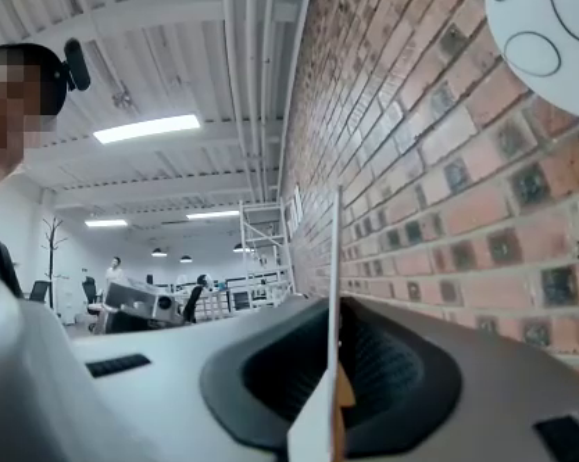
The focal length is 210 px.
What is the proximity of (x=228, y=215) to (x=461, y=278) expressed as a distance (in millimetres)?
4477

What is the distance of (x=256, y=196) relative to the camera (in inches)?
163.00

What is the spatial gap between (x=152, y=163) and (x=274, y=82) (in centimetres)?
247.3

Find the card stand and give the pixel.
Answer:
(335, 293)

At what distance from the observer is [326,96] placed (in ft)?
2.39

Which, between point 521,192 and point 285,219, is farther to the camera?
point 285,219

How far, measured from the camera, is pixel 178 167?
3.43 meters

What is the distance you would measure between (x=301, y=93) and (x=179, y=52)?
1.39 m

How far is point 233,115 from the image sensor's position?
2.45 meters

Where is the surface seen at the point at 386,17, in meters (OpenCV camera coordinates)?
(0.189, -0.463, 0.275)

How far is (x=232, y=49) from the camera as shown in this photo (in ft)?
3.99

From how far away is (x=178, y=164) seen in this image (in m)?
3.34

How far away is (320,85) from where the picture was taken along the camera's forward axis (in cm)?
79.0

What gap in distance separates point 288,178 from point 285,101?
0.95 meters

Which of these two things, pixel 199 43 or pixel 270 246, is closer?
pixel 199 43

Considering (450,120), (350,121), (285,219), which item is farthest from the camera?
(285,219)

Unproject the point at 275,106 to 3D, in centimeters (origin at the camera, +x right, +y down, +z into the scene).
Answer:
(-22.5, -149.4, 228.8)

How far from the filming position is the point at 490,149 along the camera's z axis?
6.74 inches
